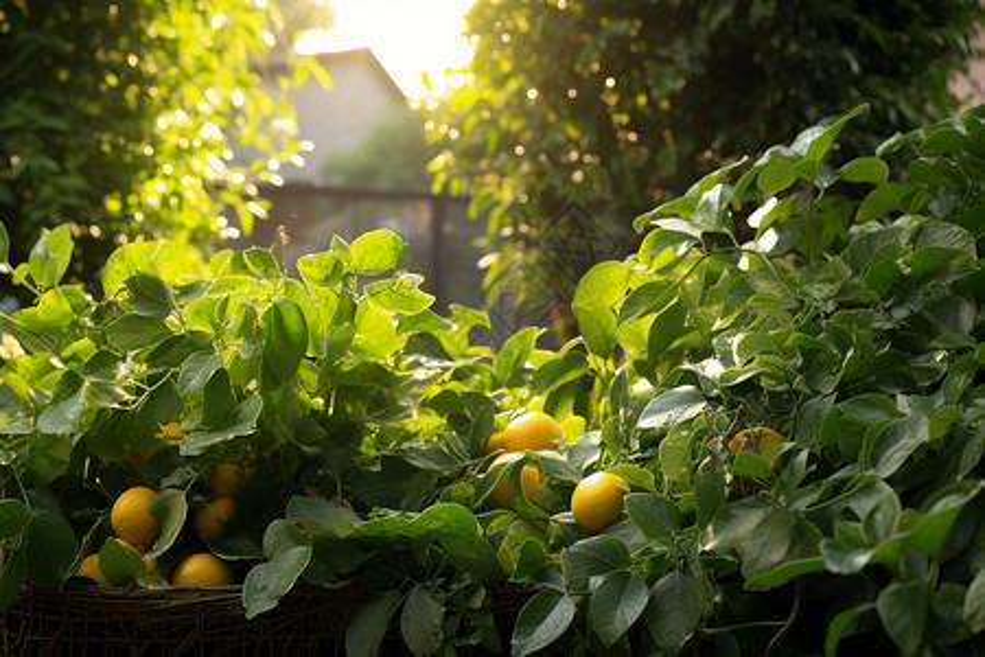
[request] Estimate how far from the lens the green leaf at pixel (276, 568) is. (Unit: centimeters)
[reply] 158.0
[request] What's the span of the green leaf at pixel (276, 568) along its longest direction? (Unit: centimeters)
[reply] 10.5
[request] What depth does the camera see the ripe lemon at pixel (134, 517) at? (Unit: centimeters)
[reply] 171.6
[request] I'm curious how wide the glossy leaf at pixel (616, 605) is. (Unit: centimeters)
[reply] 5.0
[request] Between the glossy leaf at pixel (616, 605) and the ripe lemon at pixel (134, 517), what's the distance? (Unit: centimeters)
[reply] 56.9
